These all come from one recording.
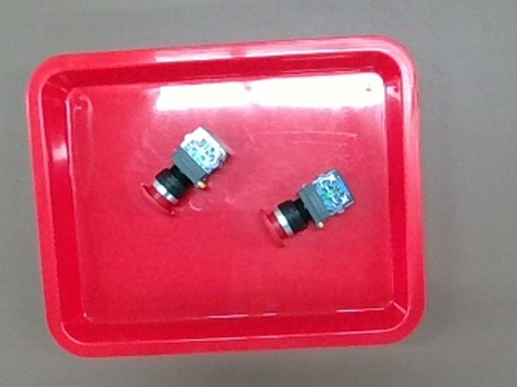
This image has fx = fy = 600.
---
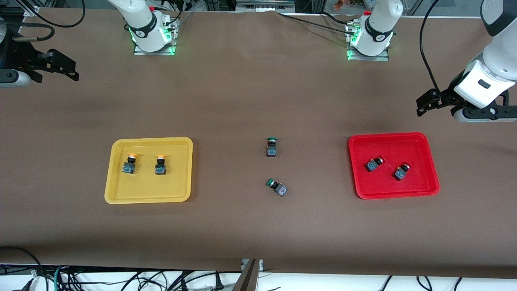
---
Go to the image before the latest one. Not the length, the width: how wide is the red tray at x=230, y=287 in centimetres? About 33.3 centimeters.
